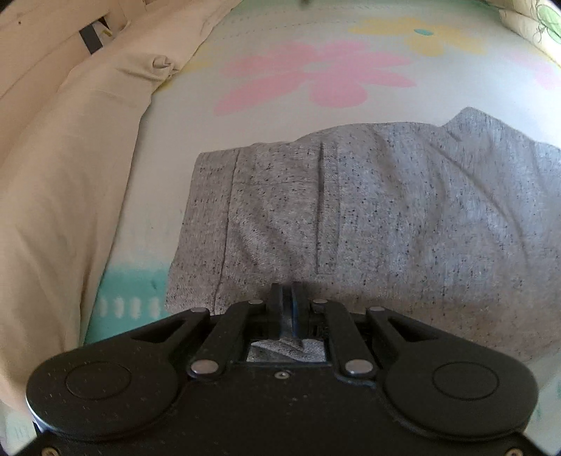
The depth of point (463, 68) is 304 mm.
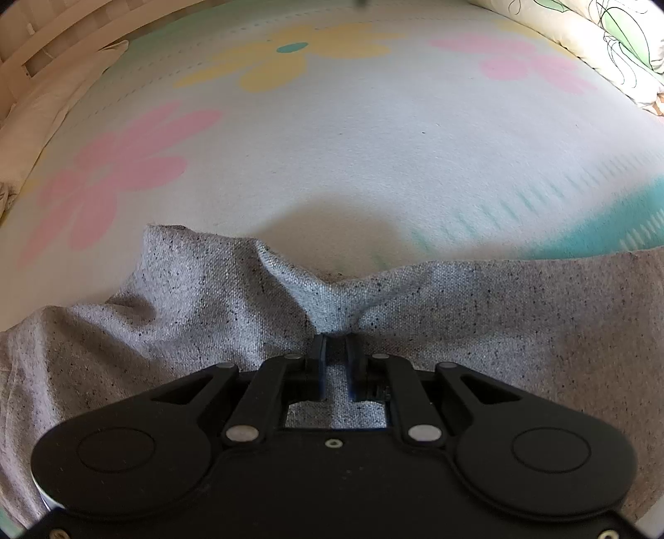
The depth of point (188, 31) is 510 mm.
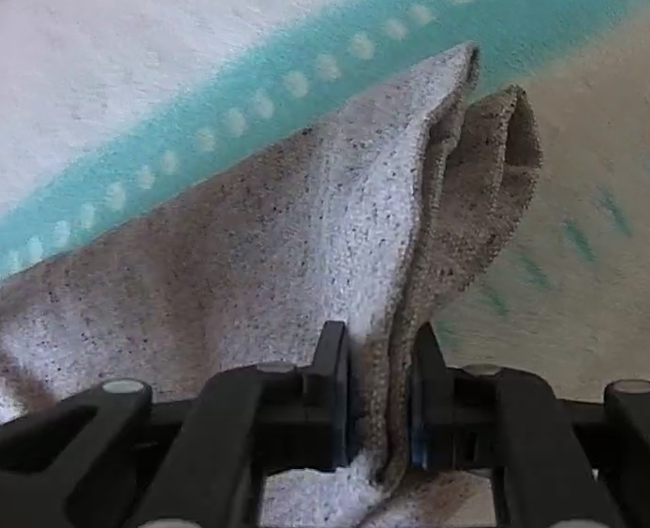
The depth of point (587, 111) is 241 mm.
